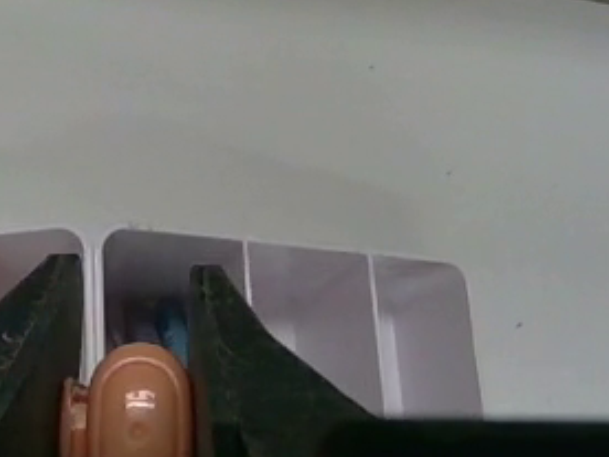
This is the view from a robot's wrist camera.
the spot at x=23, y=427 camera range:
9.4 cm
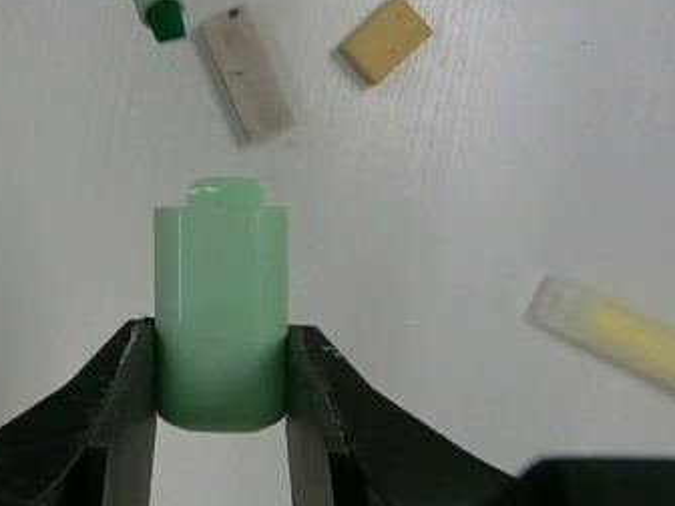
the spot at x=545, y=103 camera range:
36.0 cm
